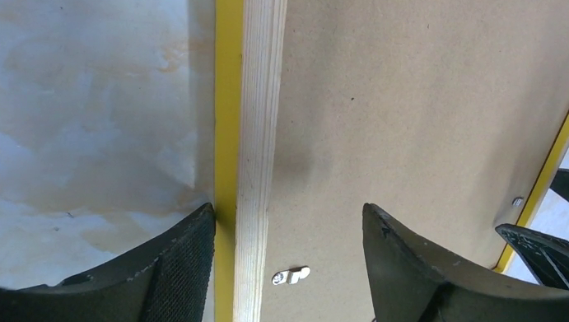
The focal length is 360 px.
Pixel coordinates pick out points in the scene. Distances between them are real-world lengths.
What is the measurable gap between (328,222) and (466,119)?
0.116 meters

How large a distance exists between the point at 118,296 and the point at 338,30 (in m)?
0.124

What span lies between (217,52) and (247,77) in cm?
1.3

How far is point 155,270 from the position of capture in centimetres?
8.2

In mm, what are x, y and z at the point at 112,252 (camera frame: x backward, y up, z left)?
(-135, -35, 66)

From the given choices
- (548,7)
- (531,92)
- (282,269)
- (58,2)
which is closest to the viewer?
(58,2)

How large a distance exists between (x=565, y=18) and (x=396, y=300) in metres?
0.264

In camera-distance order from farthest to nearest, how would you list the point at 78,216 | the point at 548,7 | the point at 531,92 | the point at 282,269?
the point at 531,92 → the point at 548,7 → the point at 282,269 → the point at 78,216

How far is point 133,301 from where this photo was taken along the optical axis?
0.070 metres

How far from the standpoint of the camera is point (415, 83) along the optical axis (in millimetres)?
184

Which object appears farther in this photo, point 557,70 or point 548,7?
point 557,70

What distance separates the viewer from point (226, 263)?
0.530 ft

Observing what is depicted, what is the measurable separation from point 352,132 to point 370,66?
32mm

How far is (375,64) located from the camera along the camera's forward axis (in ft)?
0.535

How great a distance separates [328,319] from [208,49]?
19.2cm

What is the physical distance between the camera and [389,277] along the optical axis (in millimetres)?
107

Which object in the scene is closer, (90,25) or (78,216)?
(90,25)

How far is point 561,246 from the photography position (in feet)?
0.909

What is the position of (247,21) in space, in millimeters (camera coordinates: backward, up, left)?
(-121, 47, 13)

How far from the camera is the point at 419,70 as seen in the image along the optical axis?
0.181 meters

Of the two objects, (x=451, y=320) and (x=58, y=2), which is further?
(x=58, y=2)

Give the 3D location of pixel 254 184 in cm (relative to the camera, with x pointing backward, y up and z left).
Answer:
(-15.0, -1.0, 1.3)

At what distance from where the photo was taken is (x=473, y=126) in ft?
0.769
